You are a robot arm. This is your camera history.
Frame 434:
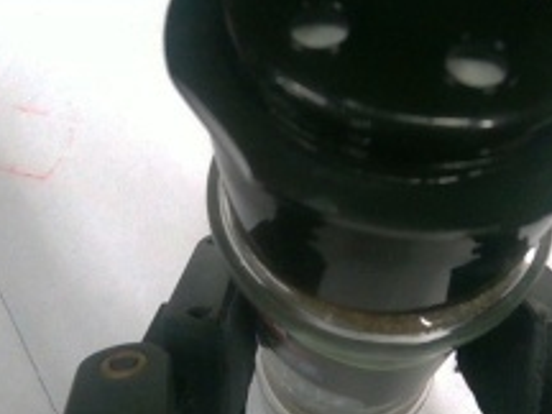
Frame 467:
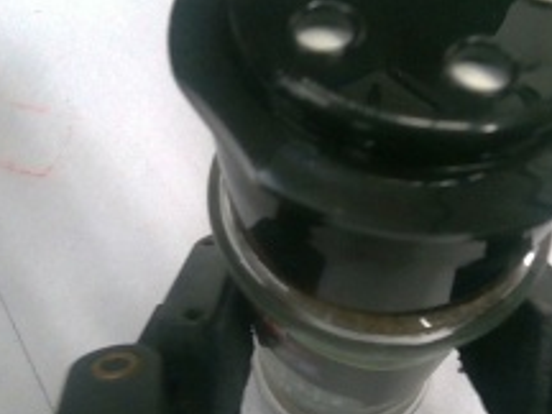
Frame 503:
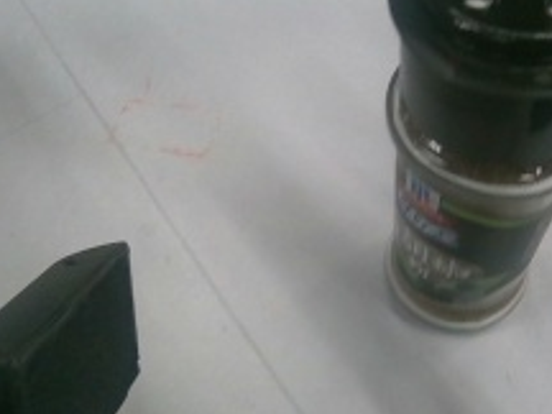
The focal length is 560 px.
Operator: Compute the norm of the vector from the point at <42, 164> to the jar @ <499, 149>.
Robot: 18 cm
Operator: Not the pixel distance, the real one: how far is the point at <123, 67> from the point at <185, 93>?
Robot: 3 cm
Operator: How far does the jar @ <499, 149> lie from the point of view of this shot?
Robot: 9 cm
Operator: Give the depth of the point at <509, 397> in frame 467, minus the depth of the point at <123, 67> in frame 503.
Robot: -17 cm
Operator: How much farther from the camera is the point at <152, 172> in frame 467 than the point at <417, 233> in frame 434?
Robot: 13 cm
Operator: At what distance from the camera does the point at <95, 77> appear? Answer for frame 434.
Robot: 18 cm
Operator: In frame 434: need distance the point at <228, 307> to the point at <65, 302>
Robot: 8 cm
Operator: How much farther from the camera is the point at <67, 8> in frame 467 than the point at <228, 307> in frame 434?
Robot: 13 cm
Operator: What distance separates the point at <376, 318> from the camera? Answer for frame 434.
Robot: 5 cm
